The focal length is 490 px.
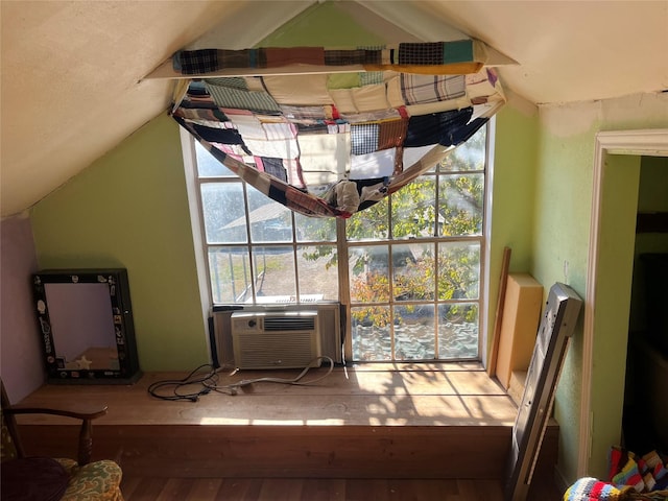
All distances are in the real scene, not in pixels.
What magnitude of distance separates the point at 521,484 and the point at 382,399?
79cm

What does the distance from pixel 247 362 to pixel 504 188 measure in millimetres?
1832

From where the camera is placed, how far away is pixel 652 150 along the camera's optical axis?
1.62m

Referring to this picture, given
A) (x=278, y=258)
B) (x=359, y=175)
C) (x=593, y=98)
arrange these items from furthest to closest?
(x=278, y=258) → (x=359, y=175) → (x=593, y=98)

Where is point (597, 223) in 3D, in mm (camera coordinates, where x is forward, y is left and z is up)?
(1974, -1053, 106)

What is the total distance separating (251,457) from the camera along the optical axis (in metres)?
2.60

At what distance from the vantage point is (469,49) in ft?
6.22

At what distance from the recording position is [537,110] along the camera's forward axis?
2637 mm

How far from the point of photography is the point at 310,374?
9.87 feet

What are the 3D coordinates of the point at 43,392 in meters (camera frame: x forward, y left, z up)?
(2.93, 1.72, -0.84)

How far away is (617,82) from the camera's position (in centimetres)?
166

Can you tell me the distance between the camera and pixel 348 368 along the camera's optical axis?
3.07 meters

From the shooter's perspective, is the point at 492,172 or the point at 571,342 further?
the point at 492,172

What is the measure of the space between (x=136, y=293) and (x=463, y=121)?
2128 mm

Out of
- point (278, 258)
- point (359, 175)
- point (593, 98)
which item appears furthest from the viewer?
point (278, 258)

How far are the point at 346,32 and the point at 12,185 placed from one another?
182 cm

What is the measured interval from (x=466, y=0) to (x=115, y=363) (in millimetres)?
2696

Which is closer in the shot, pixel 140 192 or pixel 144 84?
pixel 144 84

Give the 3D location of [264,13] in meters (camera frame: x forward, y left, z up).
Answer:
(2.37, 0.33, 1.14)

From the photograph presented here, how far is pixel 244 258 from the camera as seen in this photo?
10.0 feet

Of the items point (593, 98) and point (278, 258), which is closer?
point (593, 98)

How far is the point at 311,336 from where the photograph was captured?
2982mm

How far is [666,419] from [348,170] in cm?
186
